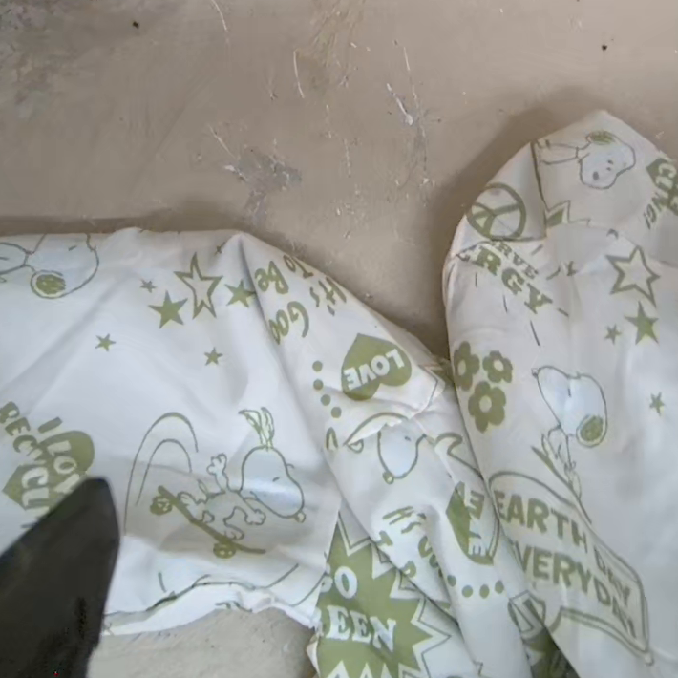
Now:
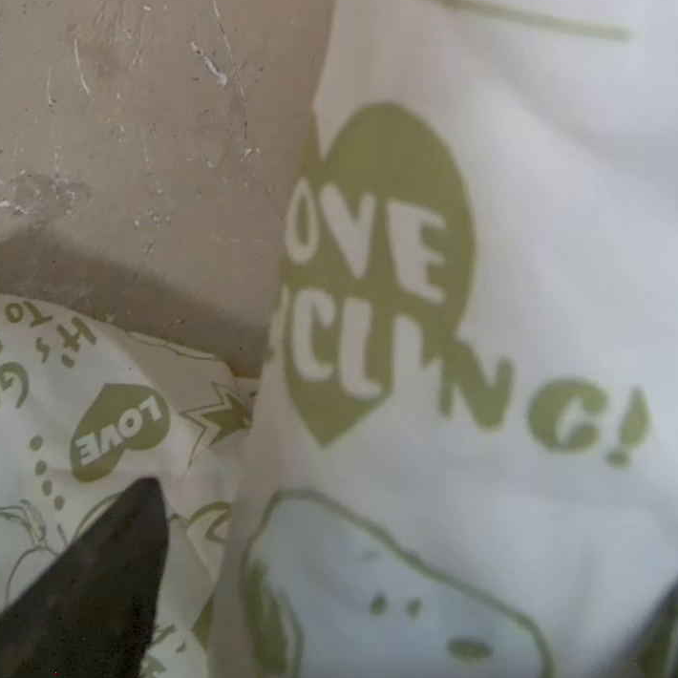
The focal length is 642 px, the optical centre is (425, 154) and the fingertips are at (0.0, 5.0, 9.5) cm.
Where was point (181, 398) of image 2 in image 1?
[415, 356]
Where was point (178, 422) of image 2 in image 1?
[417, 372]
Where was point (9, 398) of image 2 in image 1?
[296, 328]
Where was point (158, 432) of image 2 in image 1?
[403, 376]
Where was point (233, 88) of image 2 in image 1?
[417, 129]
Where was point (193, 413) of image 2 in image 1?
[426, 368]
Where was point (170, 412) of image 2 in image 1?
[411, 363]
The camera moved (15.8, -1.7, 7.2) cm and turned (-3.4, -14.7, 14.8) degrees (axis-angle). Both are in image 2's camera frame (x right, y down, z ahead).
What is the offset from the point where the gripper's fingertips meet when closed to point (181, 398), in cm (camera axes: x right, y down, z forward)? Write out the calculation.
In image 1: (415, 356)
Lens distortion: small
Without the rotation = (415, 356) rotated by (3.4, 14.7, -14.8) degrees = (629, 296)
Disparity in x = 629 - 181 = 448 px
Pixels from centre = 629 - 425 = 204 px
Depth = (focal length * move right - pixels from centre * move ahead) / disparity = (642 * 15.8 - 204 * 7.2) / 448 = (10143.6 - 1468.8) / 448 = 8674.8 / 448 = 19.4 cm
Right of the camera: about -7.3 cm
Down from the camera: about 6.9 cm
Offset = (right, down, depth) - fingertips = (-7.3, 6.9, 19.4) - (0.0, 5.0, 9.5) = (-7.3, 1.9, 9.9) cm
Would closing now pinch that exact spot? no
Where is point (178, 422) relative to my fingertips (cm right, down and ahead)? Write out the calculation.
In image 1: (417, 372)
Lens distortion: small
Without the rotation = (417, 372) rotated by (3.4, 14.7, -14.8) degrees = (635, 312)
Disparity in x = 635 - 178 = 457 px
Pixels from centre = 635 - 425 = 210 px
Depth = (focal length * move right - pixels from centre * move ahead) / disparity = (642 * 15.8 - 210 * 7.2) / 457 = (10143.6 - 1512) / 457 = 8631.6 / 457 = 18.9 cm
Right of the camera: about -7.3 cm
Down from the camera: about 7.3 cm
Offset = (right, down, depth) - fingertips = (-7.3, 7.3, 18.9) - (0.0, 5.0, 9.5) = (-7.3, 2.3, 9.4) cm
Would closing now pinch that exact spot? no
